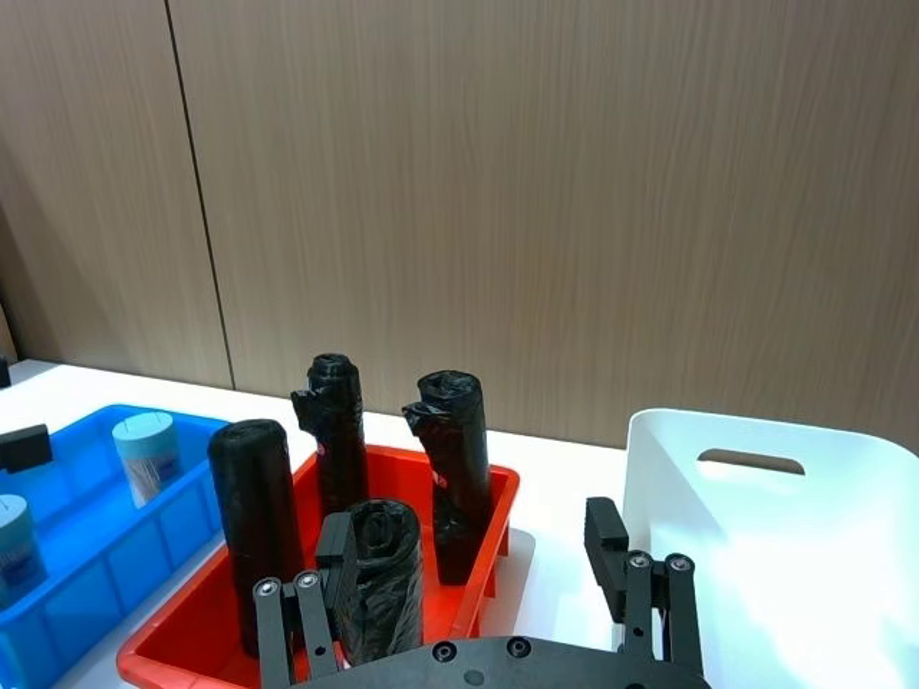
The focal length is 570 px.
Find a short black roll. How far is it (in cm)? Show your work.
Position in the image: (250, 462)
Edges: (228, 542), (297, 531)
Size in the image = sqrt((297 - 228)^2 + (542 - 531)^2) = 70 px
Real size ≈ 4.1 cm
Distance from the camera = focal length * real size / size in the image = 570 * 4.1 / 70 = 33.4 cm
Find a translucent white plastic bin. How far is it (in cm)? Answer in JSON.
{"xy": [806, 559], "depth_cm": 45.0}
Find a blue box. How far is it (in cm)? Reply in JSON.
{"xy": [109, 551], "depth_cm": 38.4}
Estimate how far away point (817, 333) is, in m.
0.526
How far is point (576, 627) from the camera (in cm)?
40.6
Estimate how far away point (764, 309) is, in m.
0.533
